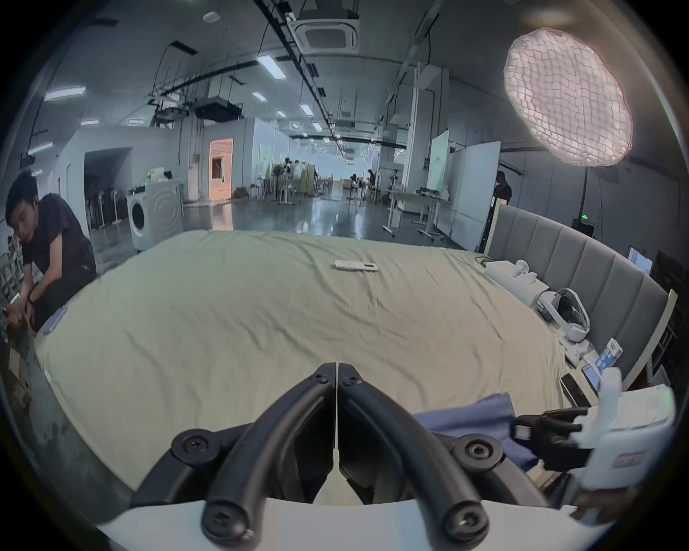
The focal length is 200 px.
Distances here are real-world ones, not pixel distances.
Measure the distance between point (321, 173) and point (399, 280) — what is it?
6919 millimetres

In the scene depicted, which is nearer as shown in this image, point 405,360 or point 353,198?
point 405,360

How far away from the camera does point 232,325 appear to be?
1.288 ft

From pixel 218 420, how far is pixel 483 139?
8148 millimetres

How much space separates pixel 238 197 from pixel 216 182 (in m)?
1.237

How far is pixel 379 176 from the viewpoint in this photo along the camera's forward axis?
6468mm

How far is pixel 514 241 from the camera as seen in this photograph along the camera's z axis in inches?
34.45

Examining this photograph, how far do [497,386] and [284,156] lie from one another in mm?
7996

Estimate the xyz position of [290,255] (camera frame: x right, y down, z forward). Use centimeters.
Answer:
(-21.2, -8.2, 77.7)

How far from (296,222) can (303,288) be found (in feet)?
10.865

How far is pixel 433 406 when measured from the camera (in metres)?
0.270

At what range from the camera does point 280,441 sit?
49mm

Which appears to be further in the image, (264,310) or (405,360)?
(264,310)

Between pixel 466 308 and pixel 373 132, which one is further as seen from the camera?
pixel 373 132

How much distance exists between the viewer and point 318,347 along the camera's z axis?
0.376m

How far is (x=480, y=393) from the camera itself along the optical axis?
0.287 meters

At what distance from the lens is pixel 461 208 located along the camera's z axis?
3.109 meters

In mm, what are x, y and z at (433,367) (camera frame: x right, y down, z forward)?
(174, 178, 350)

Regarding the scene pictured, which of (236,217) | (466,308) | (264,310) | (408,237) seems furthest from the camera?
(236,217)

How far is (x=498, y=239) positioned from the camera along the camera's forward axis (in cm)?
101.2

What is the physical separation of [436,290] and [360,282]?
0.261 metres

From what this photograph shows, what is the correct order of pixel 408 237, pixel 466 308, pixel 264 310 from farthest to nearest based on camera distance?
pixel 408 237 → pixel 466 308 → pixel 264 310

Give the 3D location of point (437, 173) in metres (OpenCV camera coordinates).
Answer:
(1.947, -2.162, 3.662)
